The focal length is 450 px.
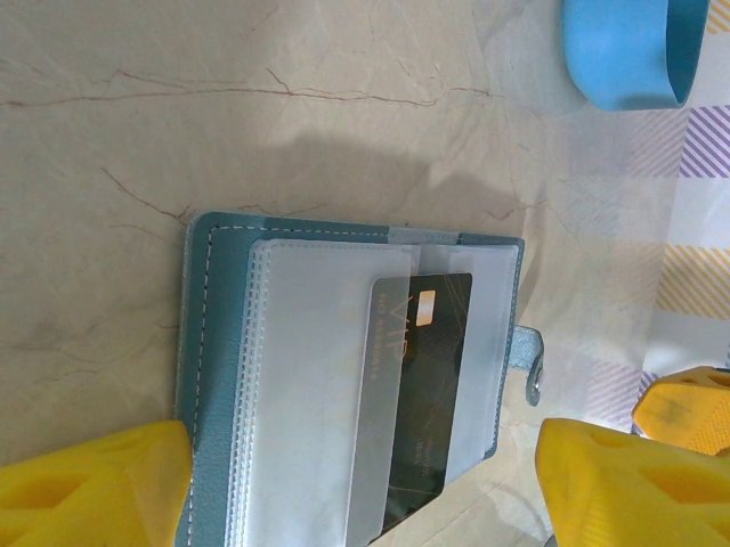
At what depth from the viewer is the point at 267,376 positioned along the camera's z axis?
10.0 centimetres

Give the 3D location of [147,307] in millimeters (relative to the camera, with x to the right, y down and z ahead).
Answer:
(-41, 6, 87)

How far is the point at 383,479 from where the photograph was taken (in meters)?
0.14

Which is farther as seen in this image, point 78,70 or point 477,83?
point 477,83

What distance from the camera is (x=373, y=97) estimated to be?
0.409ft

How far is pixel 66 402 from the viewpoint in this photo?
7.9cm

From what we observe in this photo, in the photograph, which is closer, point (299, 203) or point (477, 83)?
point (299, 203)

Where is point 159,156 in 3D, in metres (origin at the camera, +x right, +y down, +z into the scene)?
(-0.038, -0.022, 0.084)

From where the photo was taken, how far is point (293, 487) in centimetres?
11.0

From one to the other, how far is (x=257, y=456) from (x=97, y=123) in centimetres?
7.5

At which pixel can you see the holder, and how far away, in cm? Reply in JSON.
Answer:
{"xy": [627, 51], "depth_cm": 18.9}

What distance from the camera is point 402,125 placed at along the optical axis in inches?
5.33

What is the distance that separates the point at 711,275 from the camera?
0.56m

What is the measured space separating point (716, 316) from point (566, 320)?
42.3 centimetres

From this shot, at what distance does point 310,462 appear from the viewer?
0.11 m

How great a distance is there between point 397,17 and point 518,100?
0.280 feet

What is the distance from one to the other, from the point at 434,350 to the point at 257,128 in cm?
9.0
